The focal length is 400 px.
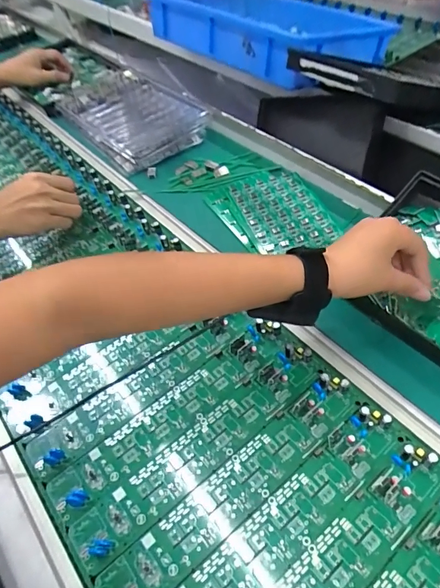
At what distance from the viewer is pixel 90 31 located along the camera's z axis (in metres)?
1.378

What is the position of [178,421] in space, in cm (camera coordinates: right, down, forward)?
(-4.1, 12.6, 39.4)

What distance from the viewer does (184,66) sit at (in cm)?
100.3

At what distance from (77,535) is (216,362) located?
20.0 cm

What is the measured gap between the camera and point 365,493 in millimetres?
330

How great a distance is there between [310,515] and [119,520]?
16.3 centimetres

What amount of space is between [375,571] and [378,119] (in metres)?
0.581

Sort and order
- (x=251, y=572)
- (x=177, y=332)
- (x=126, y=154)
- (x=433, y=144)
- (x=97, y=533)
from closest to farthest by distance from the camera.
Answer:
1. (x=251, y=572)
2. (x=97, y=533)
3. (x=177, y=332)
4. (x=433, y=144)
5. (x=126, y=154)

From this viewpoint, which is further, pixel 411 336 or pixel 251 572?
pixel 411 336

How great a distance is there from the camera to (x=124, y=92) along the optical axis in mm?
795

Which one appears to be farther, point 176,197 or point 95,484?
point 176,197

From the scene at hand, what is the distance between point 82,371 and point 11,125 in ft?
1.978

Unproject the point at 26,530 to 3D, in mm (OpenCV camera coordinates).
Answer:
(-166, 203, 340)

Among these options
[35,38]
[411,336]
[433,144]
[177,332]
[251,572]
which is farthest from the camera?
[35,38]

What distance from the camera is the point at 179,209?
1.982 feet

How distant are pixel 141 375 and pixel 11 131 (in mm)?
618

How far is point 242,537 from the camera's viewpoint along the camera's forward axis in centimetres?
32.0

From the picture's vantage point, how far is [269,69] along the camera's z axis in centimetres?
67.4

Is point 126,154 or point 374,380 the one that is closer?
point 374,380

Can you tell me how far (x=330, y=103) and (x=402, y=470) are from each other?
1.687ft

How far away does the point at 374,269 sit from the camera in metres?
0.331

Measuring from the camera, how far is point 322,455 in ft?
1.157

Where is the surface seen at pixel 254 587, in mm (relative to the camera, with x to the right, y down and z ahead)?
(27, 226, 298)
